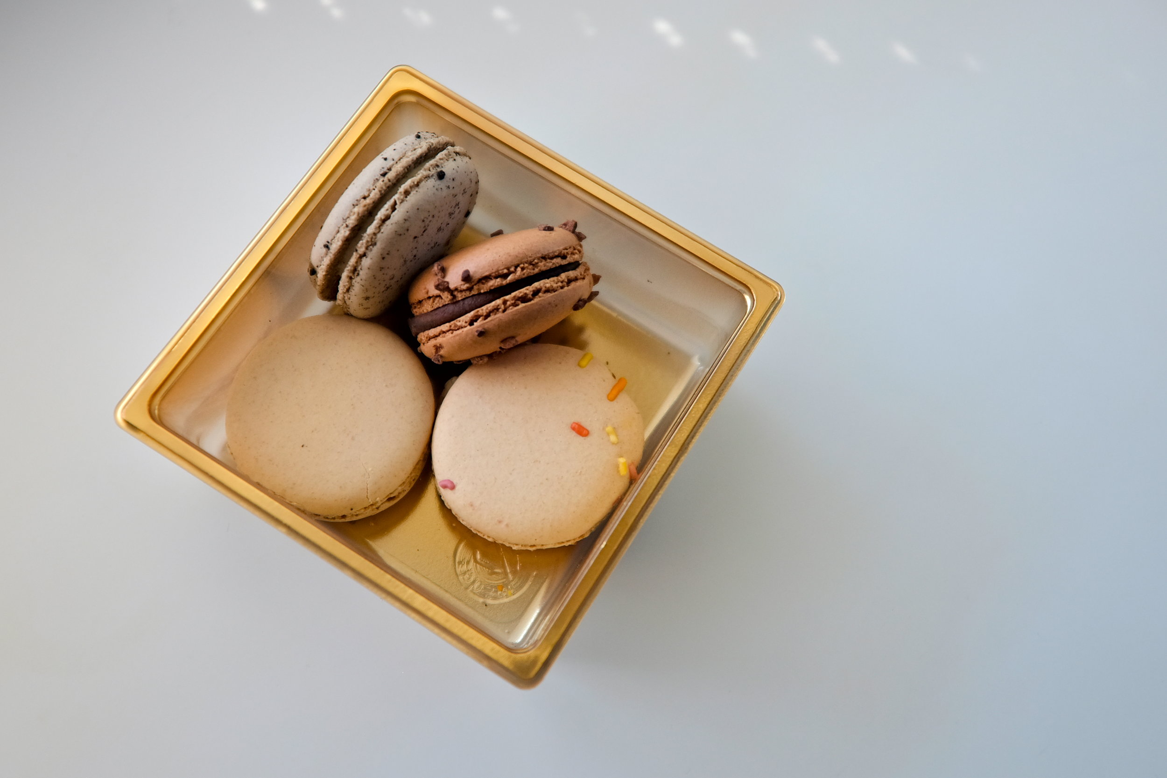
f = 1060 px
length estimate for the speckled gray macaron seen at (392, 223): 39 mm
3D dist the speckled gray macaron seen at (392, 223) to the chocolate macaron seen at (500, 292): 24 mm
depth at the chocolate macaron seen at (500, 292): 208 mm
